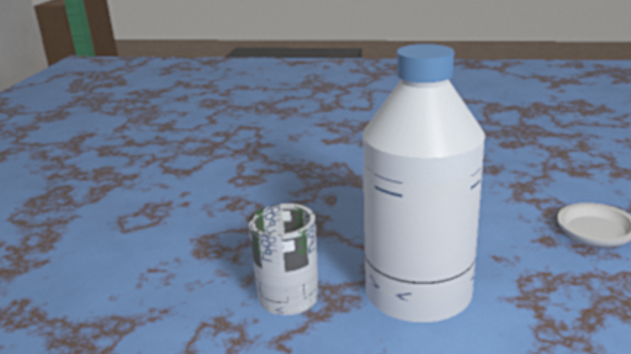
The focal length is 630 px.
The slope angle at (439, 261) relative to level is 90°.
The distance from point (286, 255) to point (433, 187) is 9.6 cm.
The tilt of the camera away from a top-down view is 64°.
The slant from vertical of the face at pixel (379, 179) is 0°.
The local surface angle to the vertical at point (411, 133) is 35°.
